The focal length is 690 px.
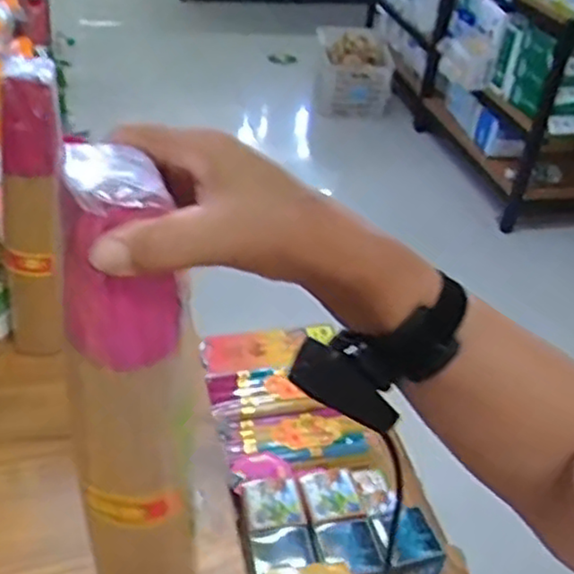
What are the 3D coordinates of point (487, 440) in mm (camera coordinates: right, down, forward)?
(114, 87, 399)

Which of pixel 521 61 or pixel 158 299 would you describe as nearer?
pixel 158 299

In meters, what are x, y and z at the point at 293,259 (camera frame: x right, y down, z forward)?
(0.003, -0.014, 0.340)

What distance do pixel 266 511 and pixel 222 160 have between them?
647 millimetres

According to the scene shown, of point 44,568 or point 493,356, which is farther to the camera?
point 44,568

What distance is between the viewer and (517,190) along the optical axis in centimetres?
247.0

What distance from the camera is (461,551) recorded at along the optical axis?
1.022 m

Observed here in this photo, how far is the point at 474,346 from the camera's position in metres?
0.377

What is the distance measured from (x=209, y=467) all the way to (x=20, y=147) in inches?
14.09

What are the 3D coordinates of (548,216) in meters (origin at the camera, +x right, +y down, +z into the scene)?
(0.827, -0.225, 2.205)

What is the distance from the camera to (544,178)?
2.325 metres

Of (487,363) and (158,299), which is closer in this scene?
(158,299)

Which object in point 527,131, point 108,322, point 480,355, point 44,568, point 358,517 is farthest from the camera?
point 527,131

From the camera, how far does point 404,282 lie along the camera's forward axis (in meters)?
0.361

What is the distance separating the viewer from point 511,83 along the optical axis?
236.8 cm

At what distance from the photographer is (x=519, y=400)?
384 mm

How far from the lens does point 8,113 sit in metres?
0.632

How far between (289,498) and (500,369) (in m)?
0.566

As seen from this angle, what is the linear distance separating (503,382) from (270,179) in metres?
0.171

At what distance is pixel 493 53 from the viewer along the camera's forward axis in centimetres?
253.0

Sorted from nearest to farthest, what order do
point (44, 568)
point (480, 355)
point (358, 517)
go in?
point (480, 355), point (44, 568), point (358, 517)

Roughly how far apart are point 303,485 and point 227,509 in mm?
261

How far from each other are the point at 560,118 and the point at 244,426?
1.409m
